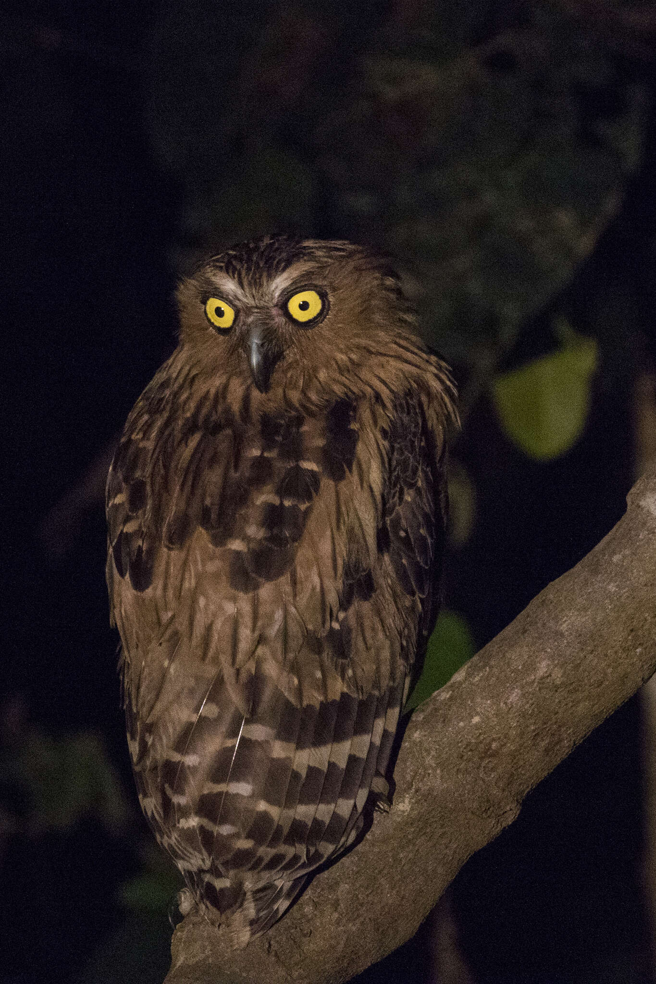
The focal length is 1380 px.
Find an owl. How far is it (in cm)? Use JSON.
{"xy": [273, 566], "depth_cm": 79.7}
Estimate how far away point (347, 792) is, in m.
0.806
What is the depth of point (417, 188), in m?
0.907
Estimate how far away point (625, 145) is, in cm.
91.3
